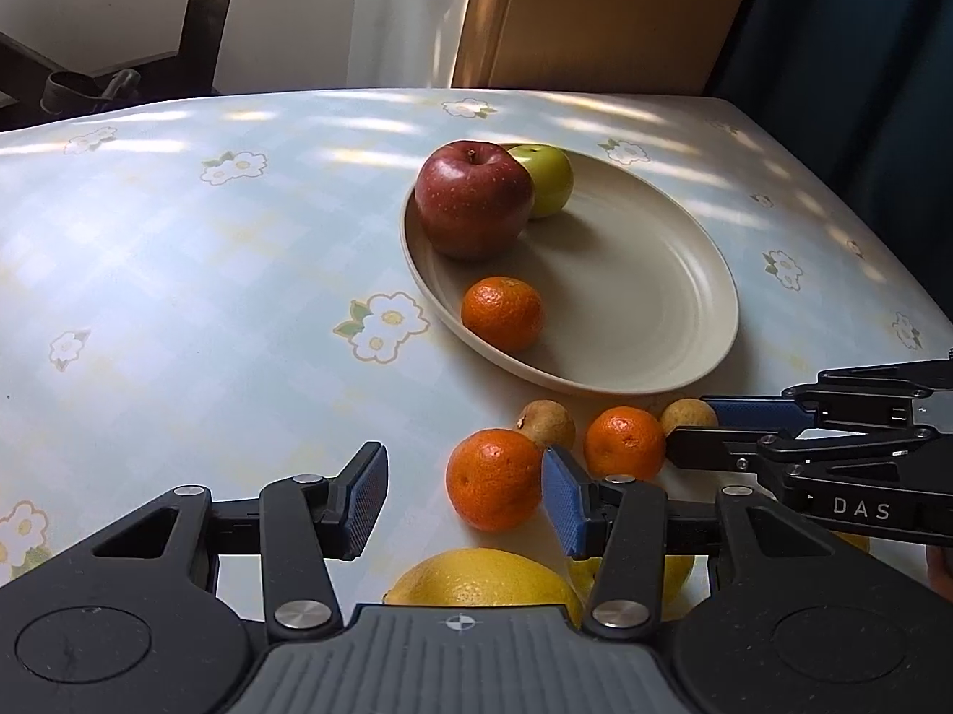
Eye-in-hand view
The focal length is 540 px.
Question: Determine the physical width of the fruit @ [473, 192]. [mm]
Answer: 59 mm

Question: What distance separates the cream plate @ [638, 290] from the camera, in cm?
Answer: 31.1 cm

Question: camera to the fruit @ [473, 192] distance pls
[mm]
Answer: 252 mm

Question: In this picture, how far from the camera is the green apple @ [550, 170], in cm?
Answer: 30.9 cm

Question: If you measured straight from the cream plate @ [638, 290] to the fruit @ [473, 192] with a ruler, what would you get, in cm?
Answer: 12.3 cm

